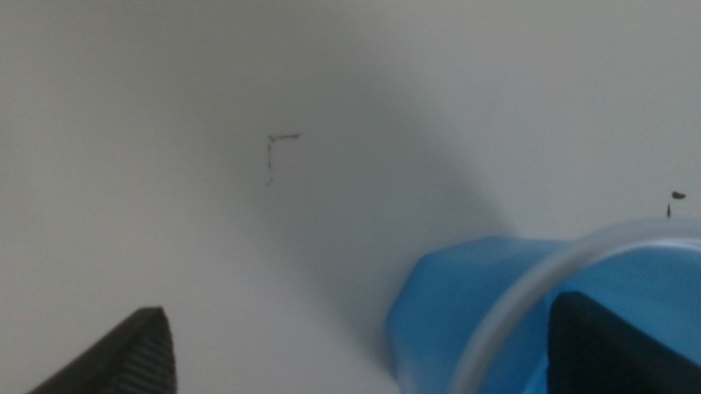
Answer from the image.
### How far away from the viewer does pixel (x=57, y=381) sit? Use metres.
about 0.089 metres

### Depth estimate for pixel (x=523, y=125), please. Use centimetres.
about 16.8 centimetres

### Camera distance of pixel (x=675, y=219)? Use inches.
about 6.9 inches

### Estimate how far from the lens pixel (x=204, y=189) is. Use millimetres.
about 153 millimetres

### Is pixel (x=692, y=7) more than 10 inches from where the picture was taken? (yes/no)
no

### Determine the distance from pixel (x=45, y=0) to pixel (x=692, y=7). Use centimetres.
about 17.5 centimetres

